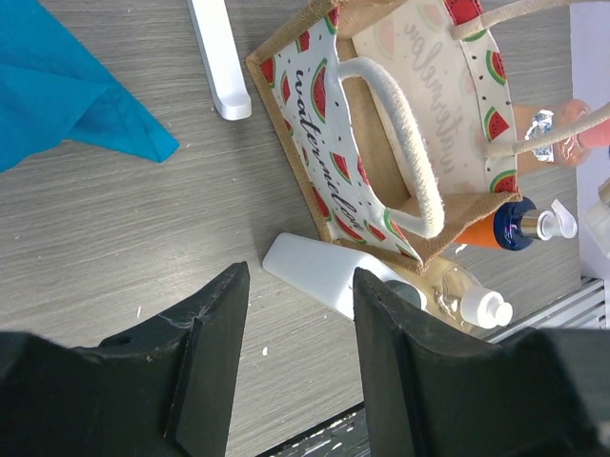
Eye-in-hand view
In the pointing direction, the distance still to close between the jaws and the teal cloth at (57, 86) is 18.2 cm.
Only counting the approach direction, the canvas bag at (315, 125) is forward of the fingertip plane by 17.3 cm.
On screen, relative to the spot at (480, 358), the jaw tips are higher.
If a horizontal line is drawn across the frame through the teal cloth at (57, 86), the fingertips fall below it.
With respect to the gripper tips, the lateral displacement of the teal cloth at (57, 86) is 18.8 cm to the left.
